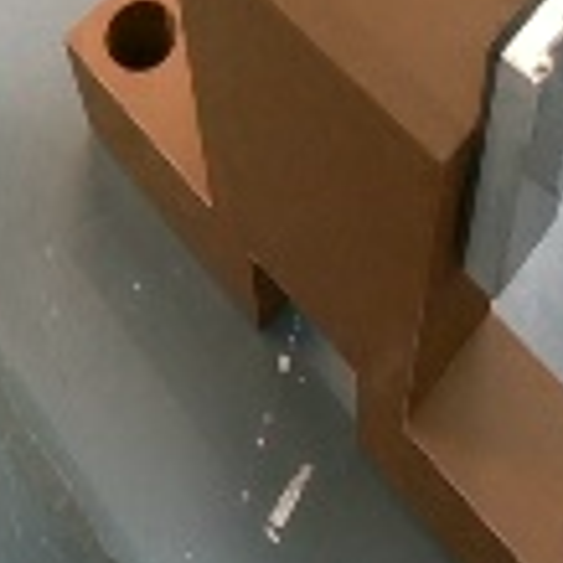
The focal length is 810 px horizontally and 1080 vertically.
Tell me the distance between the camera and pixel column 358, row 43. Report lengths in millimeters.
121 mm
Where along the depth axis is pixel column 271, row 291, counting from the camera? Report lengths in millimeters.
206 mm
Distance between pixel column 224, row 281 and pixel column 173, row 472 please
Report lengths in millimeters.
40 mm
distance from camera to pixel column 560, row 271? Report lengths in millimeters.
219 mm
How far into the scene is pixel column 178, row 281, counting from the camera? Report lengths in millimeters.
221 mm
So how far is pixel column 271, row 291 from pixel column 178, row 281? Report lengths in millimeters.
30 mm
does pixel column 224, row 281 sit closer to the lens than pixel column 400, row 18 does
No
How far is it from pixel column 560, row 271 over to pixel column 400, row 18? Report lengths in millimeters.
116 mm
